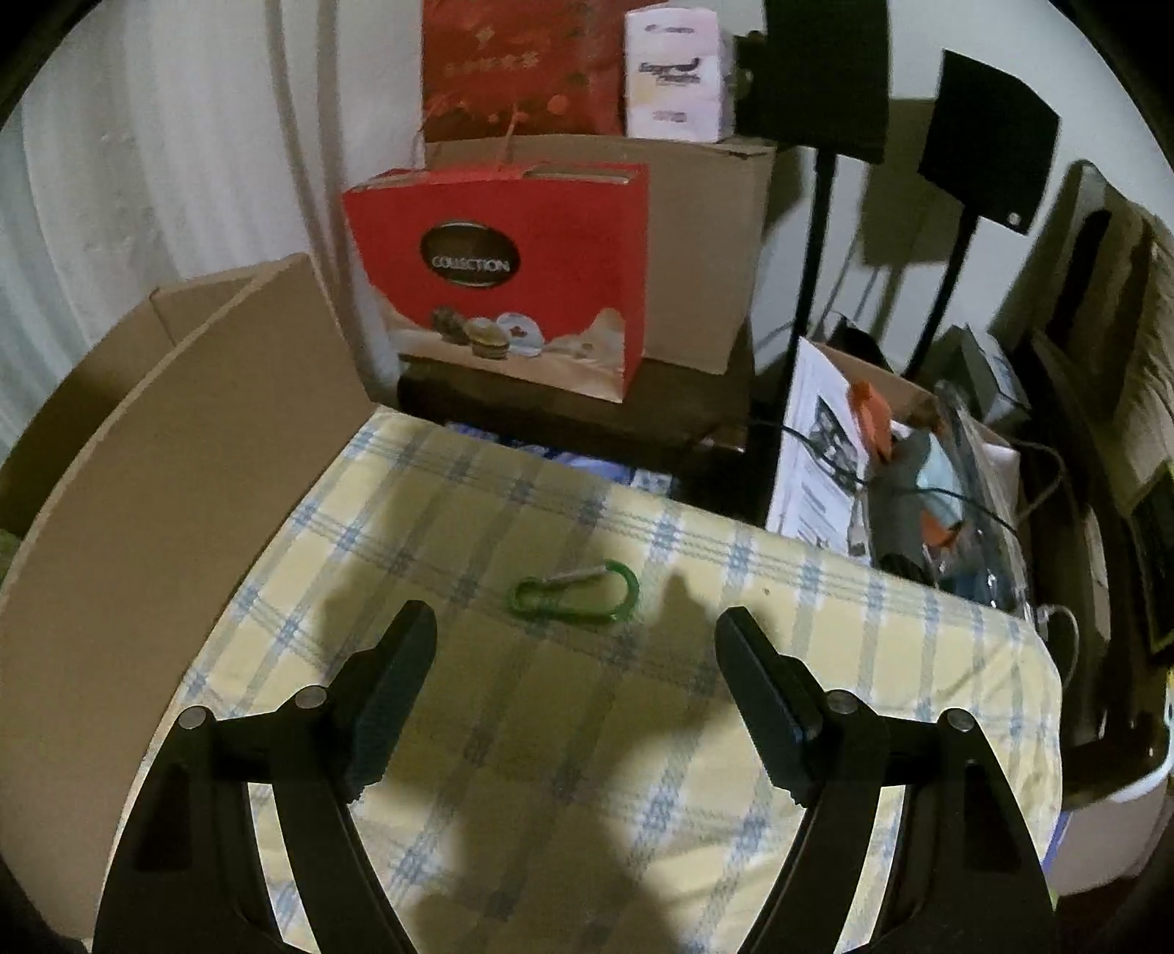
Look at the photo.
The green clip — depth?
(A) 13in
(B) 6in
(B) 6in

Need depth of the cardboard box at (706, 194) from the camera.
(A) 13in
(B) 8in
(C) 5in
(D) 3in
(A) 13in

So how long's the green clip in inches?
2in

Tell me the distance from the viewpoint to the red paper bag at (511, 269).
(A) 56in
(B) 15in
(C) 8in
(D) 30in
(B) 15in

